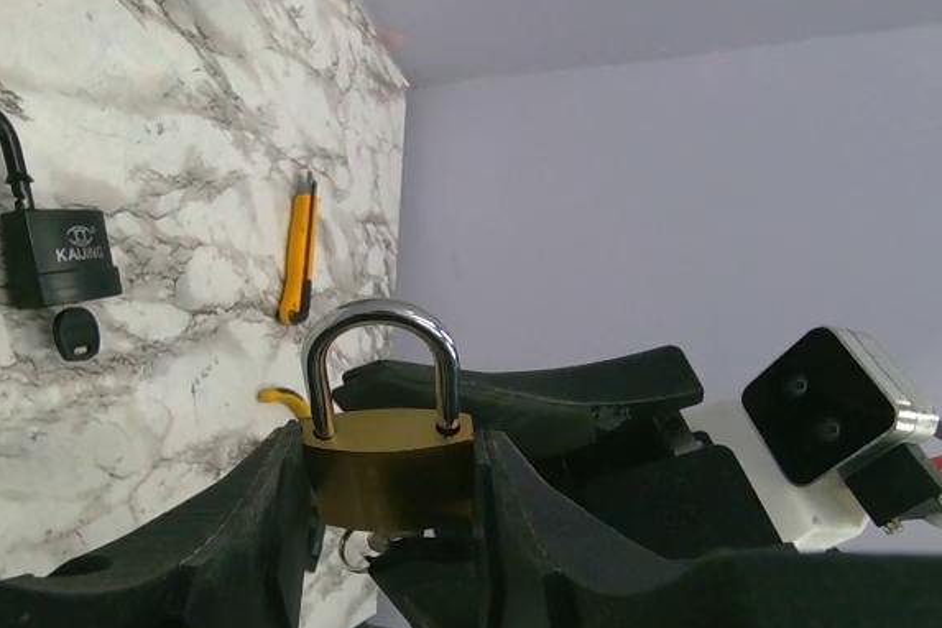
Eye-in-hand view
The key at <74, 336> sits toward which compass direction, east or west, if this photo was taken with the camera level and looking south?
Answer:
east
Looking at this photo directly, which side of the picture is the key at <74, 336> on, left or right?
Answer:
left
